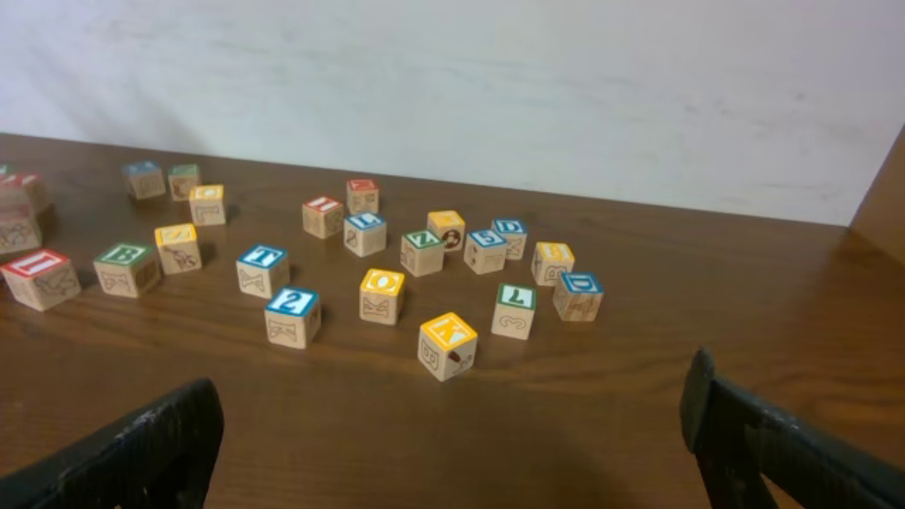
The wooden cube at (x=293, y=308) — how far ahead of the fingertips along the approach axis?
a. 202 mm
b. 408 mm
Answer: a. 202 mm
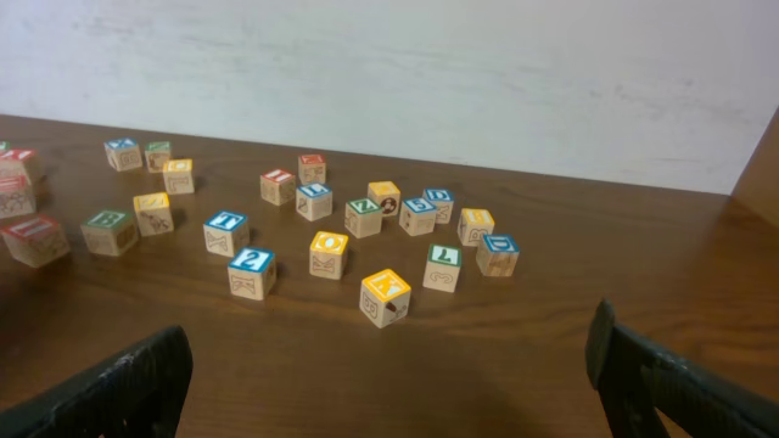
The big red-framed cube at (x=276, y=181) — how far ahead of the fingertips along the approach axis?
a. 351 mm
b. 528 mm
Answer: a. 351 mm
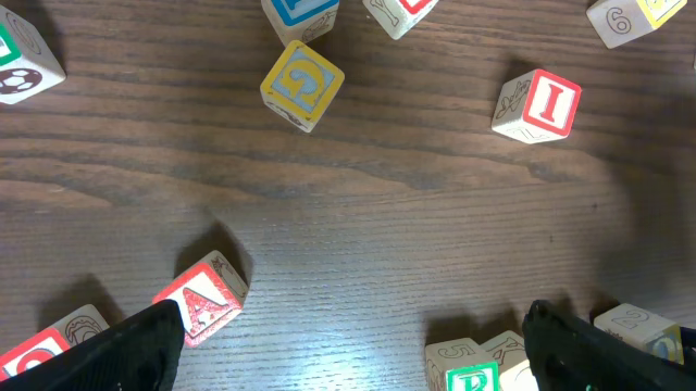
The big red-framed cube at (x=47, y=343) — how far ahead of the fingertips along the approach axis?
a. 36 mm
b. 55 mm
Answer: a. 36 mm
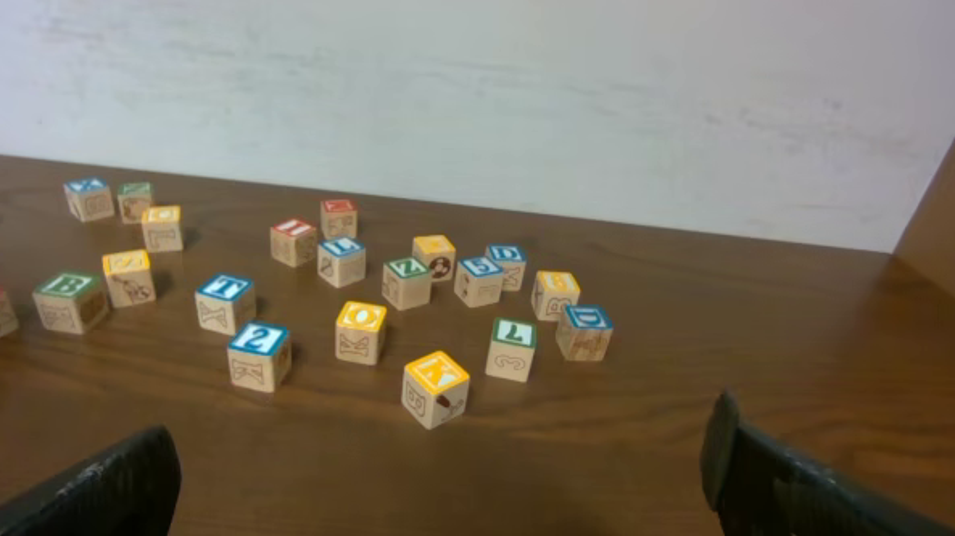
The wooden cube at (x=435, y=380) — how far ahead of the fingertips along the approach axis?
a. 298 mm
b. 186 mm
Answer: b. 186 mm
